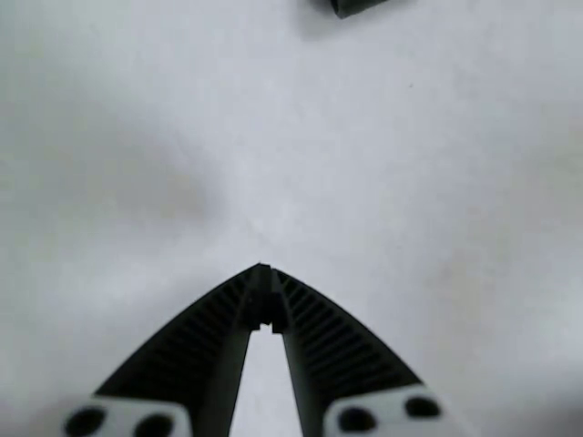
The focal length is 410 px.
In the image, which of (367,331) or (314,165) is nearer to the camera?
(367,331)

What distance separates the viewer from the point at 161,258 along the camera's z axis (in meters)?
0.15

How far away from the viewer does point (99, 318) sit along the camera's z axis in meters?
0.16

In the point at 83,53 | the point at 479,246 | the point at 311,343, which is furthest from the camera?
the point at 479,246

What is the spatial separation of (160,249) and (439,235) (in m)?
0.10

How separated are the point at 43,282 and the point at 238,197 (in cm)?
8.1

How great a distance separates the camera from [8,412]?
17.1cm

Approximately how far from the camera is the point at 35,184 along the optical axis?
146 mm

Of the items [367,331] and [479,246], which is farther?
[479,246]

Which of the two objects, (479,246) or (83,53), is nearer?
(83,53)

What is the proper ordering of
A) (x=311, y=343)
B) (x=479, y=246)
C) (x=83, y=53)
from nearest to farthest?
(x=311, y=343) < (x=83, y=53) < (x=479, y=246)

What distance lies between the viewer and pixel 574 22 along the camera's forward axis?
135 mm

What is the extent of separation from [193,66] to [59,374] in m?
0.13

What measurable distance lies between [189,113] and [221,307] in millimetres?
69

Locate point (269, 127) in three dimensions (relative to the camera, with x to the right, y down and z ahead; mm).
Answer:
(-8, -32, 142)

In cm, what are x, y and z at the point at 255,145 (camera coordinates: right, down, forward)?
(-1.3, -2.6, 14.4)

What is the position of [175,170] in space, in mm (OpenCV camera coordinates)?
(-41, -17, 146)

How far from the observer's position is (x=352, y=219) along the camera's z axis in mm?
151

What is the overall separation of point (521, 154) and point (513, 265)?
1.66 inches

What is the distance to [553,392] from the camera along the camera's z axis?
0.568ft

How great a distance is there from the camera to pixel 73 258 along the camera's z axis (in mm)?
153

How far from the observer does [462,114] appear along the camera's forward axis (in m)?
0.14
